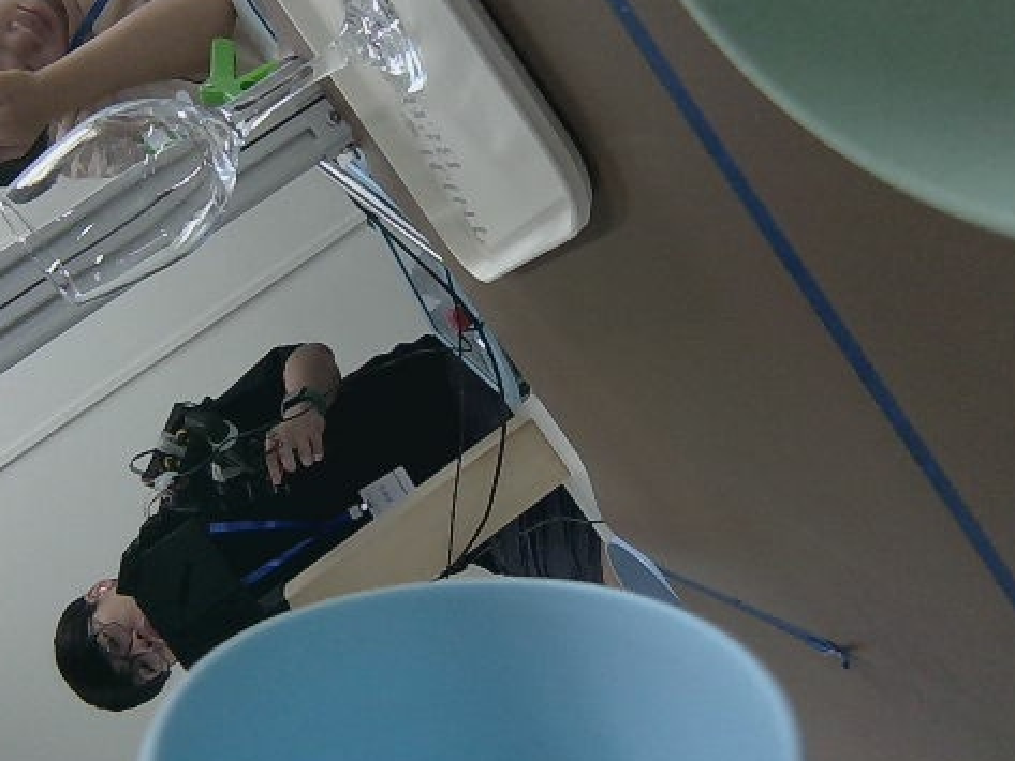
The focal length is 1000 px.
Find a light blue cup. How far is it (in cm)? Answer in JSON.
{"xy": [621, 736], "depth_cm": 18.4}
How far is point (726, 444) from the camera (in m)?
0.435
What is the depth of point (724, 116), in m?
0.278
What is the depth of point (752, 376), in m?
0.369
